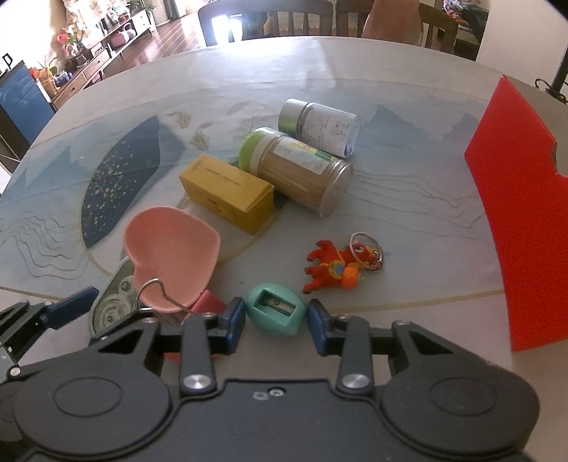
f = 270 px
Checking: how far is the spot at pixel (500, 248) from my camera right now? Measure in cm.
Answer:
Approximately 17.4 cm.
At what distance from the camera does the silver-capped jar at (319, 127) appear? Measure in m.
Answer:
Approximately 0.212 m.
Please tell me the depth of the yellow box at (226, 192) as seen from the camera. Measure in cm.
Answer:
Approximately 18.5 cm.
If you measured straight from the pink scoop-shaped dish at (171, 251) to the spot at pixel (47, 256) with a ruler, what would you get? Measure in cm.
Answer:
Approximately 18.6 cm.
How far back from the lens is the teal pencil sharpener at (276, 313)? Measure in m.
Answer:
Approximately 0.137 m.
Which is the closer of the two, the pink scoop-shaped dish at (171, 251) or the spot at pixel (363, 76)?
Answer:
The pink scoop-shaped dish at (171, 251).
